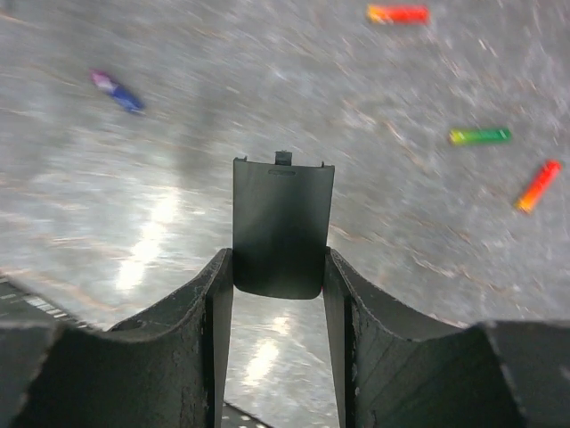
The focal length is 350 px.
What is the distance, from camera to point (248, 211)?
140mm

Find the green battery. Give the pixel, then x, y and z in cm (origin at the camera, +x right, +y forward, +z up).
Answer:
(480, 135), at (14.6, 25.6, 5.8)

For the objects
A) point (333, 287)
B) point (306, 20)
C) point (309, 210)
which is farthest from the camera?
point (306, 20)

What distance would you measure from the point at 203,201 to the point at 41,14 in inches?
7.36

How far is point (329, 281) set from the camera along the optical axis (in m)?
0.123

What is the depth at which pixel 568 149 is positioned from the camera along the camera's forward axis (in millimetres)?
265

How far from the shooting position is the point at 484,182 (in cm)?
26.7

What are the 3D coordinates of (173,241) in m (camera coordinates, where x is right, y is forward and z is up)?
(-0.086, 0.272, -0.021)

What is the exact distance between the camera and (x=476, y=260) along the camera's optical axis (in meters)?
0.271

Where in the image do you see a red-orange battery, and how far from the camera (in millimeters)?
(398, 13), 251 millimeters

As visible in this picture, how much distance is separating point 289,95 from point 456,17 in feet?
0.456

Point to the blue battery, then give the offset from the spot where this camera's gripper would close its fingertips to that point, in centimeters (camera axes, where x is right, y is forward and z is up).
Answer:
(116,92), offset (-12.3, 11.0, 11.0)

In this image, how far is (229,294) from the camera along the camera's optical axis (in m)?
0.122

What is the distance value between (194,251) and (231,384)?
0.112 meters

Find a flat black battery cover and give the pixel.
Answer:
[282, 227]

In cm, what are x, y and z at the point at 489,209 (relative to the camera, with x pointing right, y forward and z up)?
(16.0, 26.8, 0.4)

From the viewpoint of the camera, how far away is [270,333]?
27.6 centimetres

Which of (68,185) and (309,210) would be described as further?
(68,185)

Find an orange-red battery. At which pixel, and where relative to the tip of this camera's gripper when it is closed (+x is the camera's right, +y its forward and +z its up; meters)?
(538,185), offset (0.194, 0.110, 0.040)

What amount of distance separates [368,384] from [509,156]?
0.860ft

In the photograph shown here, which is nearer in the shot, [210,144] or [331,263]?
[331,263]

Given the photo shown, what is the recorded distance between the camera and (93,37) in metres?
0.263
